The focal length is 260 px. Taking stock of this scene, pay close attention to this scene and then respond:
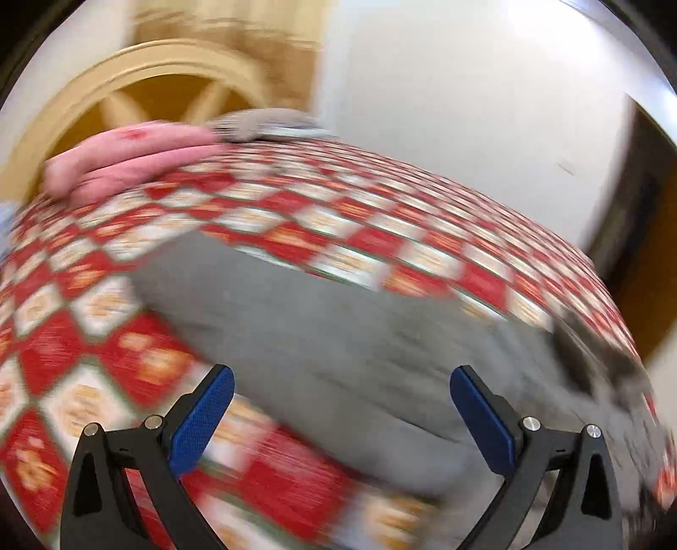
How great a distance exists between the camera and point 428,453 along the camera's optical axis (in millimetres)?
144

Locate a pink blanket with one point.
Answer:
[127,157]

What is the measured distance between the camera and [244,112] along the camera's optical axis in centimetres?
100.1

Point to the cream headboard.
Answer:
(140, 85)

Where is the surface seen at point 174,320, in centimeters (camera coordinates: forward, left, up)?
(19.4, 14.7, -2.6)

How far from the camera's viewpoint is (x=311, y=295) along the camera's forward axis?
0.253 metres

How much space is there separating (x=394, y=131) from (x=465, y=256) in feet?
5.931

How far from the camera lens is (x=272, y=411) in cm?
16.4

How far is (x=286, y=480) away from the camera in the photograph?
12.9cm

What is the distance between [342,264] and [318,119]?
1.954m

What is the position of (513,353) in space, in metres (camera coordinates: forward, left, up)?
(0.229, -0.184, -0.066)

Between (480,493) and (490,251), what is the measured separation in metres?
0.483

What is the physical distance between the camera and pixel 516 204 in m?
1.591

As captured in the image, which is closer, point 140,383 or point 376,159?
point 140,383

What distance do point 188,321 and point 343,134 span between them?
2.241m

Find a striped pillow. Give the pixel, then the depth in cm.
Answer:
(262,125), 97.3 cm

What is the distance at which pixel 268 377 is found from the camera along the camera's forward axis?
0.593 feet

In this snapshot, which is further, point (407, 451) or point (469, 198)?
point (469, 198)

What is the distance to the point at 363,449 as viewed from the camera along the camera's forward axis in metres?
0.149

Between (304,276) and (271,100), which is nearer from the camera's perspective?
(304,276)
